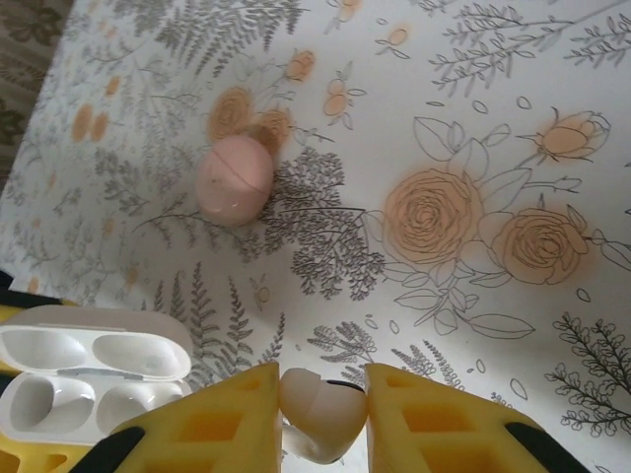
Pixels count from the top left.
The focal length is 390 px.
**Tell me the distance from the viewpoint to the earbud seen at (320, 411). In inches, please. Answer in JSON.**
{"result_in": 3.3}

**For this image, determine the depth of the pink disc seen at (234, 179). In inches, please. Answer in JSON.**
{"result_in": 7.7}

**hey which is further back, the spot at (280, 37) or the spot at (614, 227)
Answer in JSON.**
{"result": "spot at (280, 37)"}

**Depth to the spot at (420, 366), please. In inches, please. Answer in JSON.**
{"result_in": 5.7}

